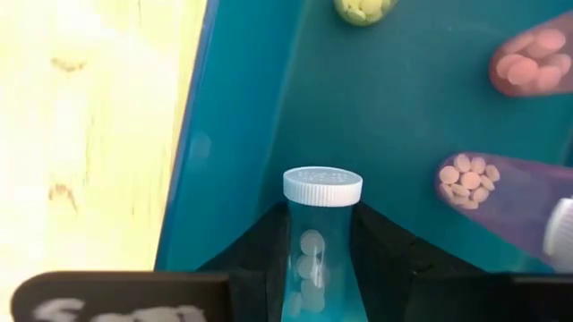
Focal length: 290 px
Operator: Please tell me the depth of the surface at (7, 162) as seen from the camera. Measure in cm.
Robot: 10.5 cm
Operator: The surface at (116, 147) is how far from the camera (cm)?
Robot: 10.6 cm
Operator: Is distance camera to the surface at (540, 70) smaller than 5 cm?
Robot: no
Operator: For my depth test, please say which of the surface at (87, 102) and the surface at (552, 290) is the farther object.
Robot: the surface at (87, 102)
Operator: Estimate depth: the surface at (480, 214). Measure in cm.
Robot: 9.5 cm
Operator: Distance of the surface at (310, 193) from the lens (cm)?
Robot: 8.4 cm
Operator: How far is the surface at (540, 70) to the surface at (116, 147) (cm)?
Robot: 14.4 cm
